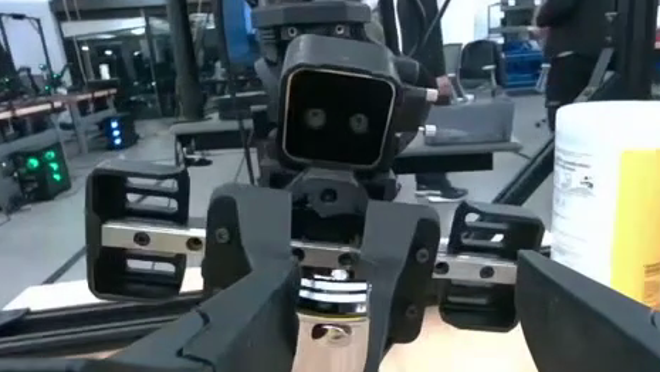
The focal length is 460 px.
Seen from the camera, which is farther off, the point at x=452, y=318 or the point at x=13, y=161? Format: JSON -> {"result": "point at x=13, y=161"}
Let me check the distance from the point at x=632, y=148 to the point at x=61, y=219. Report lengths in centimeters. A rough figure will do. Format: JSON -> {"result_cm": 402}
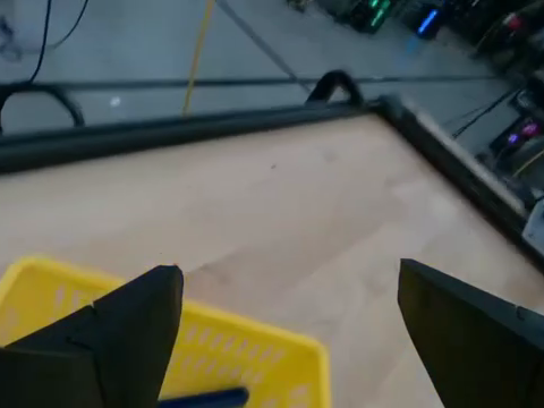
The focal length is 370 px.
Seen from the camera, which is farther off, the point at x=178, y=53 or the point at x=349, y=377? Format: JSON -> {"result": "point at x=178, y=53"}
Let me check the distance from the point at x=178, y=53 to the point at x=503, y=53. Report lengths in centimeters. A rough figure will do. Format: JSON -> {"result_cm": 478}
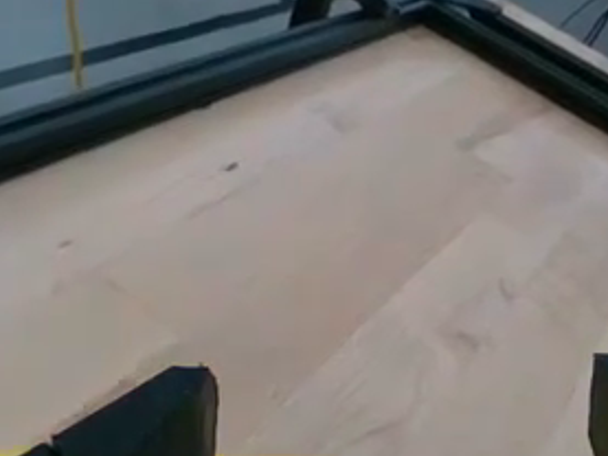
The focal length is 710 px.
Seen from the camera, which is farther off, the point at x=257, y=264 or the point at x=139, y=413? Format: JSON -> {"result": "point at x=257, y=264"}
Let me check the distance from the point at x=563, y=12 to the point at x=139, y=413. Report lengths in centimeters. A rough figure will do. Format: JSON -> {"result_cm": 373}
